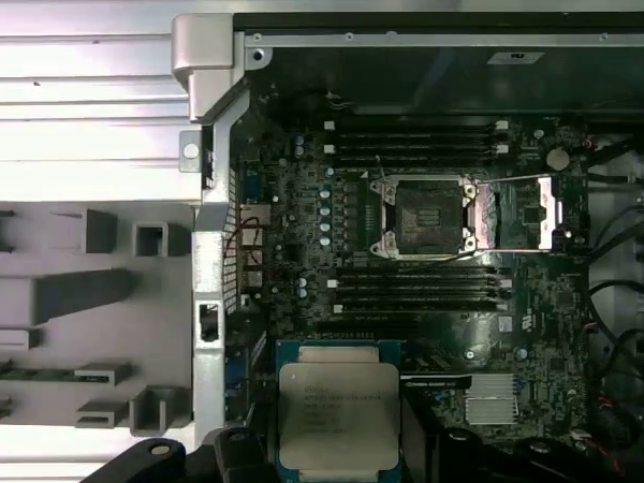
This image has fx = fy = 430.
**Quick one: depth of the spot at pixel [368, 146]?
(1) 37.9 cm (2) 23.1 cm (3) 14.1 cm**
(1) 37.9 cm

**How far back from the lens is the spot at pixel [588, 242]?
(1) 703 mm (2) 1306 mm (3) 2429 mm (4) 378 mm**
(4) 378 mm

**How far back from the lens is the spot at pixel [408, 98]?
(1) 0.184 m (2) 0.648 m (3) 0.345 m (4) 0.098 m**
(3) 0.345 m

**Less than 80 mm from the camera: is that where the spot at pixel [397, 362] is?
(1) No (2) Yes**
(1) No

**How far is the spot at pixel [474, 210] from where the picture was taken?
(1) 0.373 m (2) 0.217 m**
(1) 0.373 m

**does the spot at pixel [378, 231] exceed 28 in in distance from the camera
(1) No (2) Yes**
(1) No

